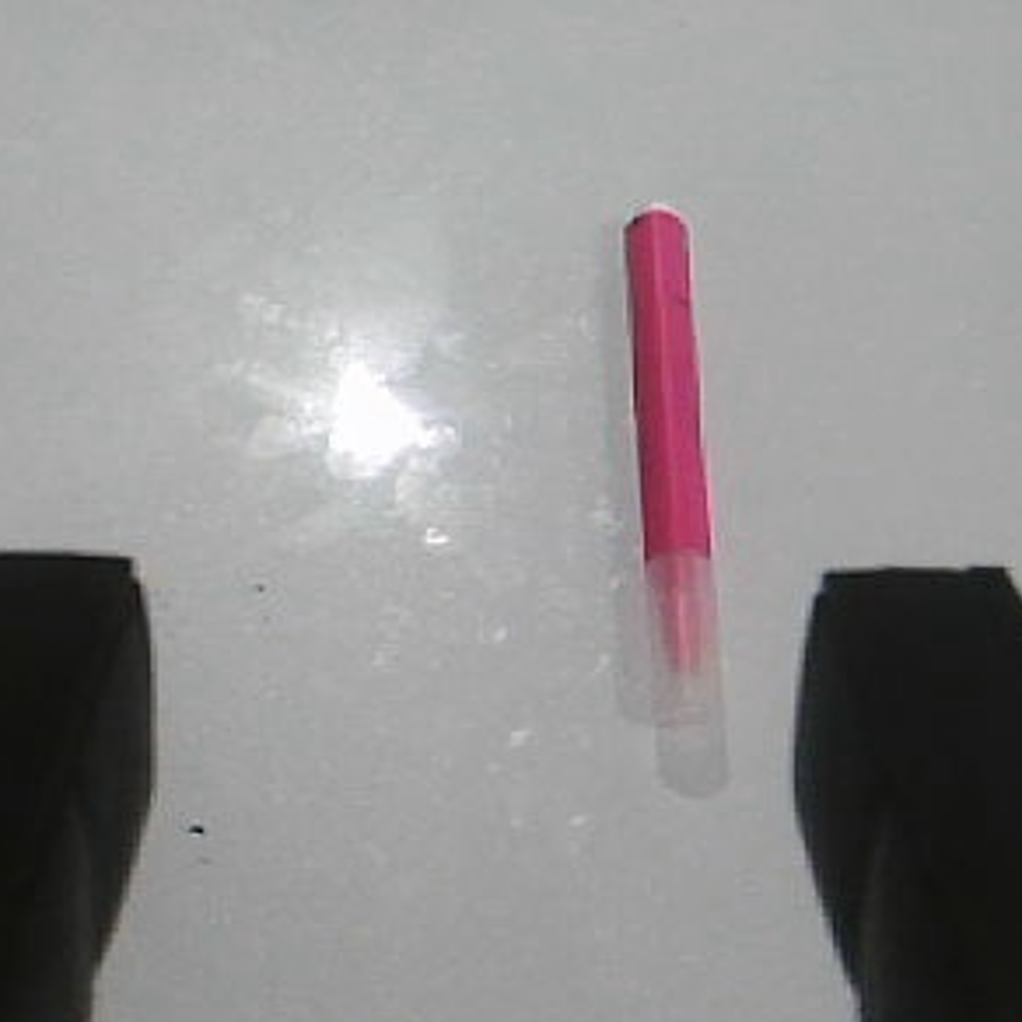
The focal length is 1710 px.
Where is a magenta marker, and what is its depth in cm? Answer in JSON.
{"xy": [659, 257], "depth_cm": 41.8}
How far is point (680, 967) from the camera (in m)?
0.343
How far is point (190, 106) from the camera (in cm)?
47.0
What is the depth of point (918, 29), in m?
0.480
